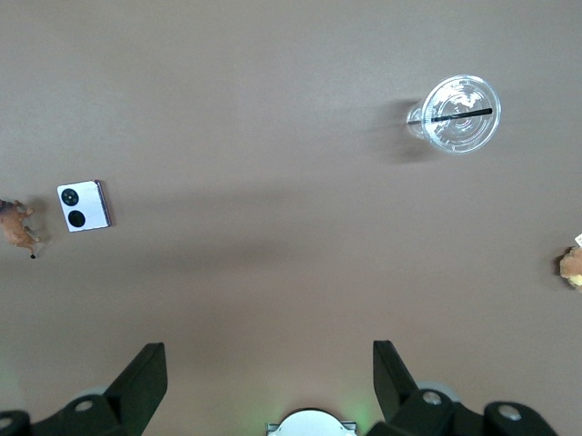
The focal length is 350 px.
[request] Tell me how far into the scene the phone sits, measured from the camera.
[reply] 24.5 inches.
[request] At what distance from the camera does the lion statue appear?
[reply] Maybe 24.0 inches.
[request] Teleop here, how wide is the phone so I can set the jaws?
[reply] It's about 3.1 inches across.
